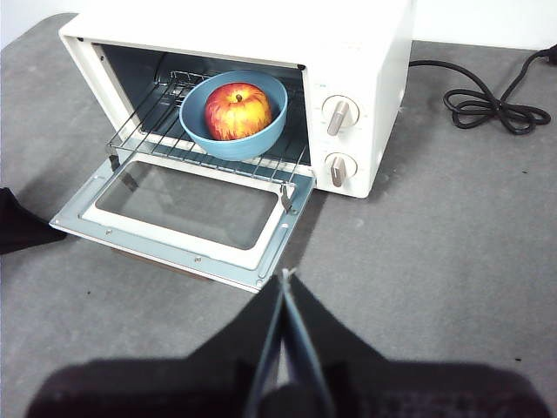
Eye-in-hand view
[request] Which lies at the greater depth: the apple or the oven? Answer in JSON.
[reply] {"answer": "oven"}
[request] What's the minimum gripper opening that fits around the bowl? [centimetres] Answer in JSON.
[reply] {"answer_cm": 11.6}
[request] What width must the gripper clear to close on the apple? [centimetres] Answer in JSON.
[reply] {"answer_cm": 7.2}
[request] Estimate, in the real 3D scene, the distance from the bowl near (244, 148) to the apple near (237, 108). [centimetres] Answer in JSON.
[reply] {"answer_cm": 4.4}
